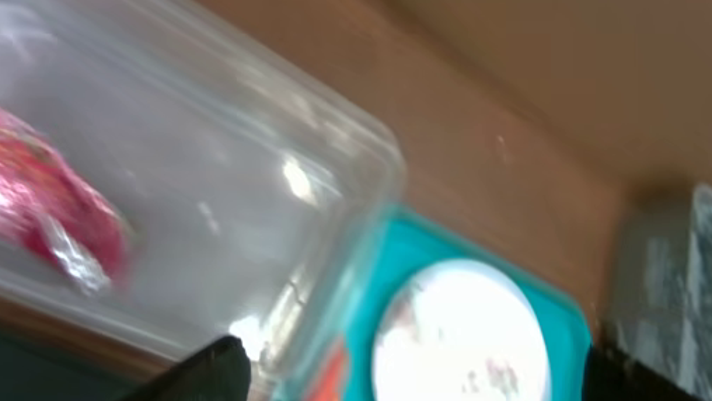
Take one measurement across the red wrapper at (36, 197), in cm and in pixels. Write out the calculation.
True size: about 6.0 cm
Edge pixels: (10, 240), (61, 157)
Apparent size = sqrt((61 - 10)^2 + (240 - 157)^2) = 97 px
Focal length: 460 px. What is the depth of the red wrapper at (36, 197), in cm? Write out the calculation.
Distance = focal length * true size / apparent size = 460 * 6.0 / 97 = 28.5 cm
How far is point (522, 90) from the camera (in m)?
0.54
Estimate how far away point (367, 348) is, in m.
0.39
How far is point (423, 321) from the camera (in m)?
0.40
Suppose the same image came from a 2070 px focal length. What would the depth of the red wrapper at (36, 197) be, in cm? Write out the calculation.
Distance = focal length * true size / apparent size = 2070 * 6.0 / 97 = 128.0 cm
